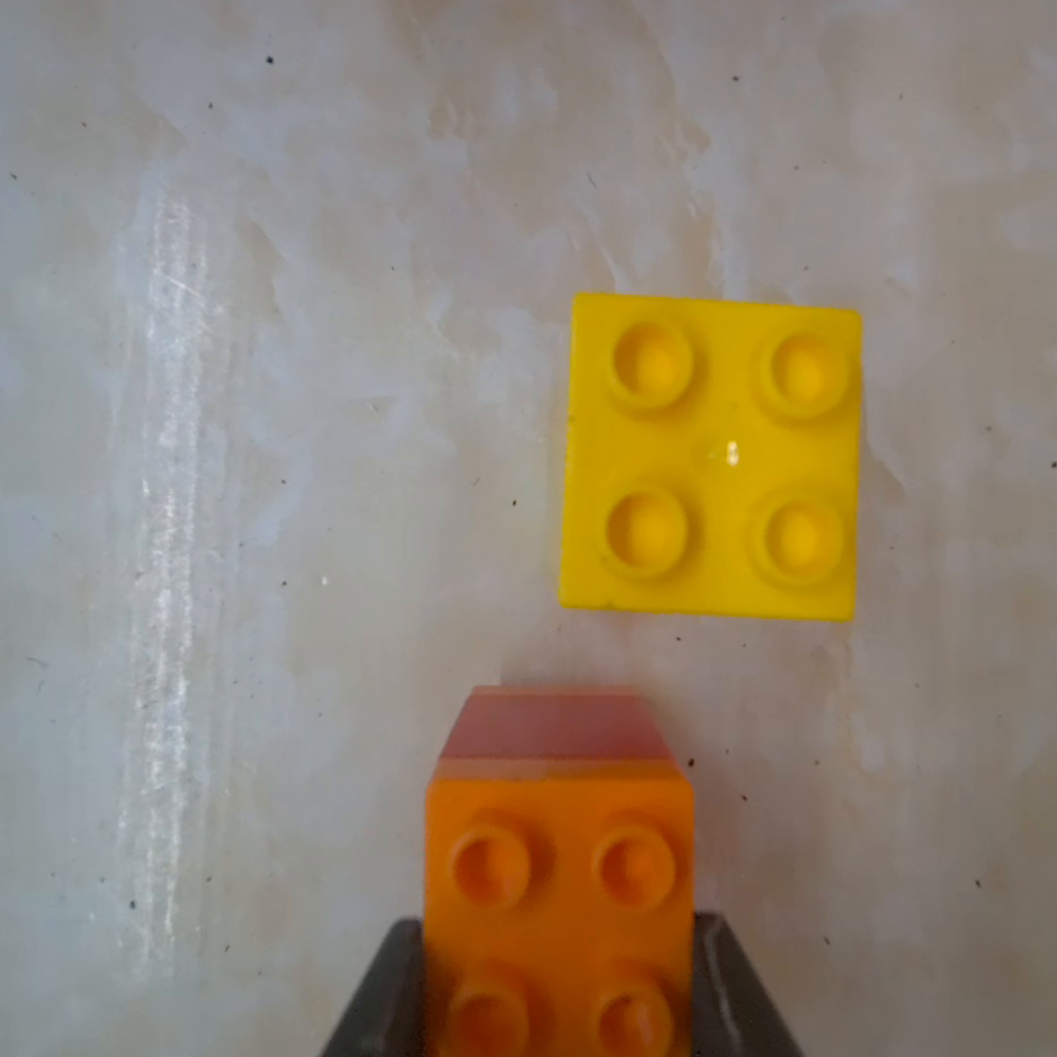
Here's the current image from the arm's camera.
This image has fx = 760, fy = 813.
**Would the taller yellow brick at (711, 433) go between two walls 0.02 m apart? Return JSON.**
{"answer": false}

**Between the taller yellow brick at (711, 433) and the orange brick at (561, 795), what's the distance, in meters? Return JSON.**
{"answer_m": 0.042}

